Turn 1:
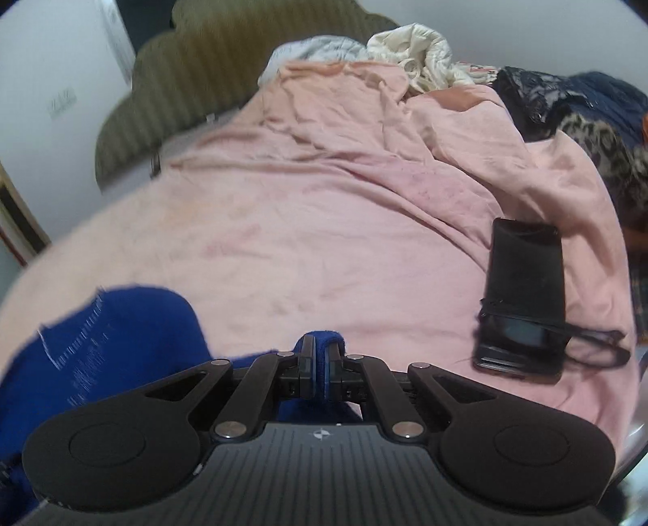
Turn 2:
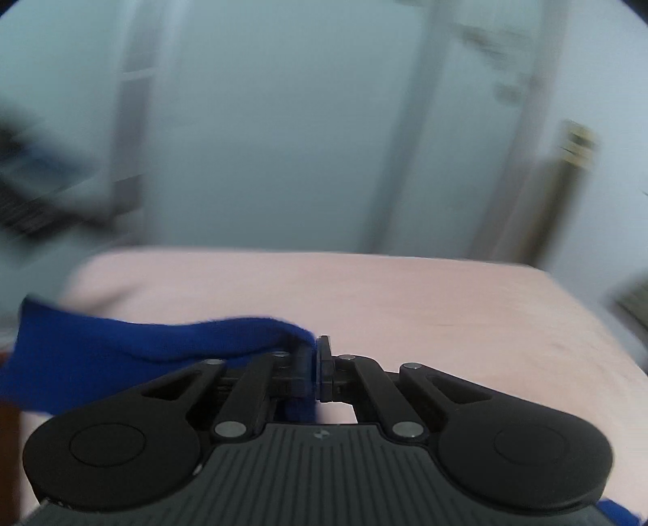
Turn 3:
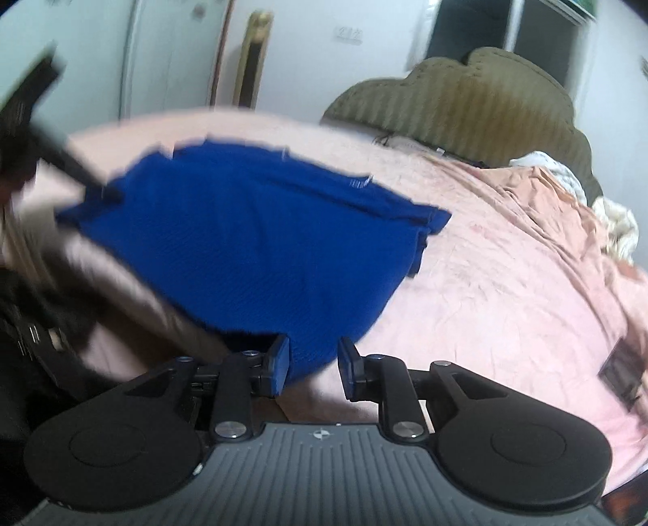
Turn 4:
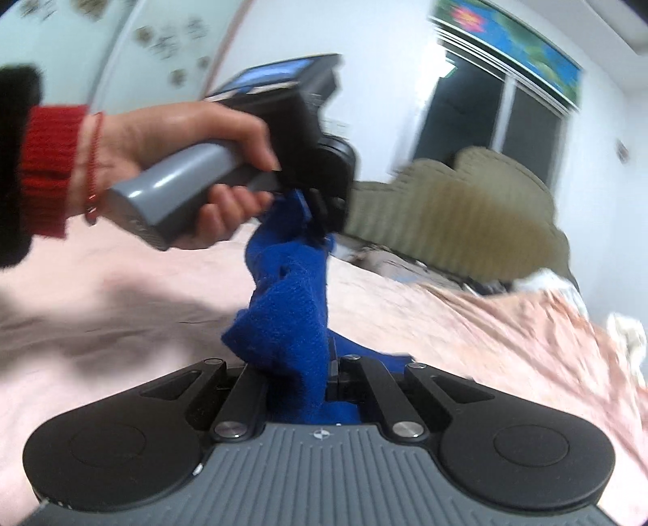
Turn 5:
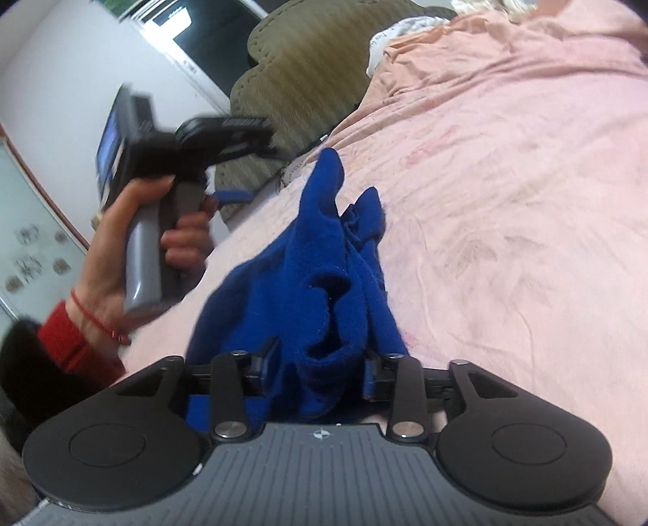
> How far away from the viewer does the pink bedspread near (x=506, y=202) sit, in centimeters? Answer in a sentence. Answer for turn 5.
The pink bedspread near (x=506, y=202) lies at roughly 14.8 centimeters from the camera.
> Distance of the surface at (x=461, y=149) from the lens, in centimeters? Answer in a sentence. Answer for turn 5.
Looking through the camera, the surface at (x=461, y=149) is about 23.5 centimeters away.
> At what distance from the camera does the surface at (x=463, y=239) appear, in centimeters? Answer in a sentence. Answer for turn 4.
The surface at (x=463, y=239) appears at a camera distance of 155.8 centimeters.
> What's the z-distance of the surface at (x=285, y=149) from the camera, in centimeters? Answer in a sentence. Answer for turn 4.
The depth at the surface at (x=285, y=149) is 20.6 centimeters.
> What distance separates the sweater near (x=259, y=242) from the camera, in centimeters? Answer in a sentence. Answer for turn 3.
The sweater near (x=259, y=242) has a depth from the camera of 26.5 centimeters.
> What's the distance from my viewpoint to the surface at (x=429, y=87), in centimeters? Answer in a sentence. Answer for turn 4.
The z-distance from the camera to the surface at (x=429, y=87) is 142.9 centimeters.
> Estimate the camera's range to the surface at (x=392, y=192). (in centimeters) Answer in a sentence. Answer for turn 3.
The camera sees the surface at (x=392, y=192) at a depth of 49.6 centimeters.
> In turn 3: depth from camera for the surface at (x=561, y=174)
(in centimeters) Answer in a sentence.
The surface at (x=561, y=174) lies at roughly 78.6 centimeters from the camera.
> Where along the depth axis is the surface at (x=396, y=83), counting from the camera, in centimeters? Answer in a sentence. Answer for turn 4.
Measured from the camera, the surface at (x=396, y=83) is 142.1 centimeters away.
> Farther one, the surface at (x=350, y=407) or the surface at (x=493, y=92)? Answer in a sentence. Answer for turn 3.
Checking the surface at (x=350, y=407) against the surface at (x=493, y=92), the farther from the camera turns out to be the surface at (x=493, y=92).
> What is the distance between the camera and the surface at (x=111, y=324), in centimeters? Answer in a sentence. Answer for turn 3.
Measured from the camera, the surface at (x=111, y=324) is 27.5 centimeters away.
